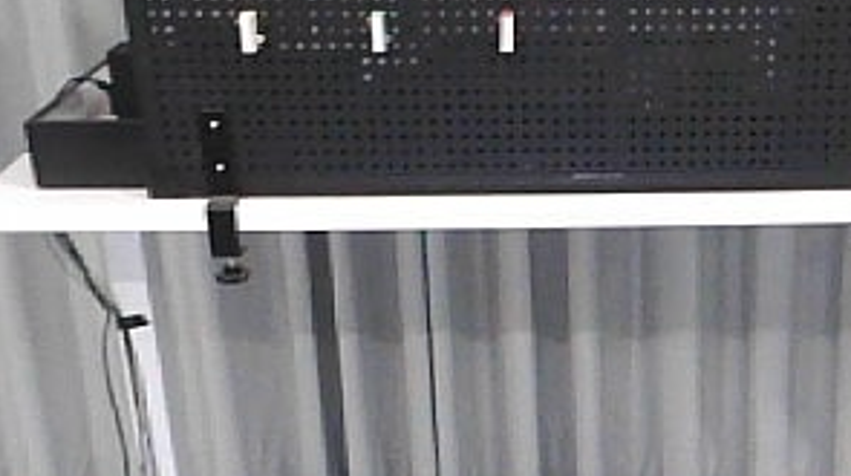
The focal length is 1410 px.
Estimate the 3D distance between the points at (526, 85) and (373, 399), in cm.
105.4
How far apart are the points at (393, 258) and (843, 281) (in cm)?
73.0
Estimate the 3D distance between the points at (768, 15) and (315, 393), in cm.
120.5
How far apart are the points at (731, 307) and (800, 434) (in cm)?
25.6
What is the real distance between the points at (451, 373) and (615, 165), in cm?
89.1
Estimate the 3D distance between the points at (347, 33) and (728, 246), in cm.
100.7
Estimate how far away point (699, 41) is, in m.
1.439
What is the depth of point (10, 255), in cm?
228.7
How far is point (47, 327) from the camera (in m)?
2.361
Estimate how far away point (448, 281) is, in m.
2.278
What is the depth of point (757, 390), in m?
2.364
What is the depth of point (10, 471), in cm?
251.7
